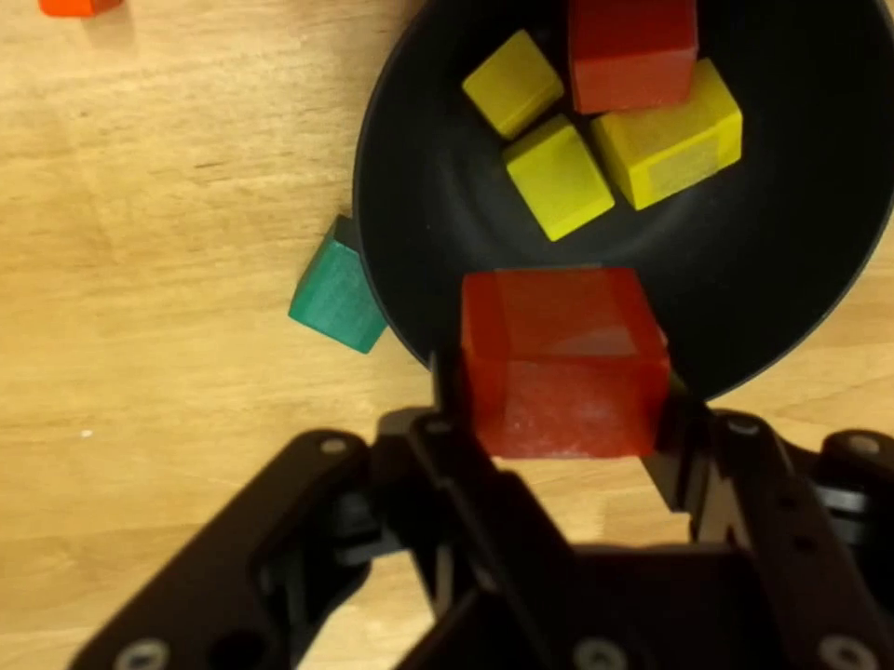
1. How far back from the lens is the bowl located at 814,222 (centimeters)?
24.0 centimeters
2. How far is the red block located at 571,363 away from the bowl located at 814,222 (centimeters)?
15.2 centimeters
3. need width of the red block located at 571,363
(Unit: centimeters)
4.2 centimeters
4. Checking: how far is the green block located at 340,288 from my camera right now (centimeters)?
26.8 centimeters
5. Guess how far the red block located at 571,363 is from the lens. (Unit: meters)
0.140 meters
